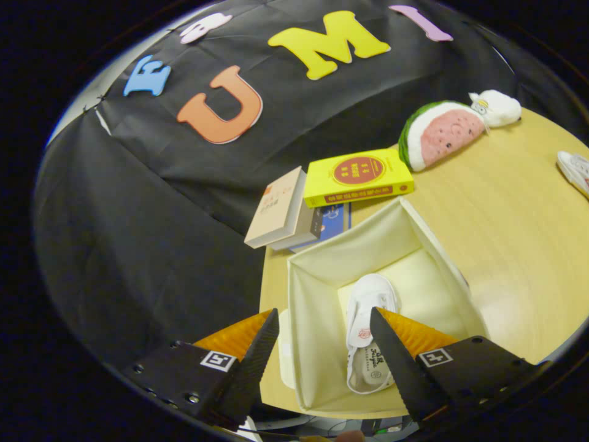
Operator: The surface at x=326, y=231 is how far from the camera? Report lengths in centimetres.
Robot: 47.5 cm
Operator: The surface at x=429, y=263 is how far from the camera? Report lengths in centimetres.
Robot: 27.5 cm
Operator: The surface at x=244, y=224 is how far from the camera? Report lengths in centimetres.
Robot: 98.7 cm
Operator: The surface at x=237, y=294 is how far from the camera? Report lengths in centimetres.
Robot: 83.9 cm
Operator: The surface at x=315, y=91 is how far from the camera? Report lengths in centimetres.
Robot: 52.6 cm
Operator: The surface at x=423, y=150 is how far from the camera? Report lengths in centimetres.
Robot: 37.2 cm
